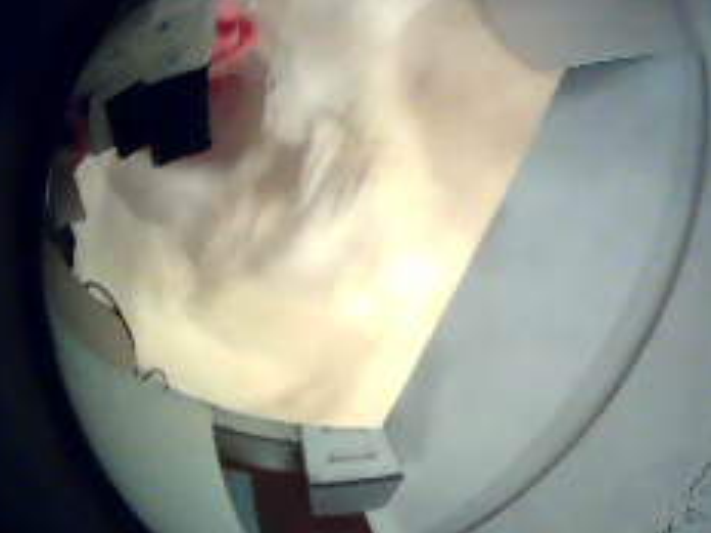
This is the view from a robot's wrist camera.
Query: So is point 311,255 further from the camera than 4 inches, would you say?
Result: Yes.
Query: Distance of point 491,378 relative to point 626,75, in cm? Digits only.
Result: 119.5
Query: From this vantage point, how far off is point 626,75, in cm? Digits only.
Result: 22.2
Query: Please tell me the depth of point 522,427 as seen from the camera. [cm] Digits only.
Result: 45.9
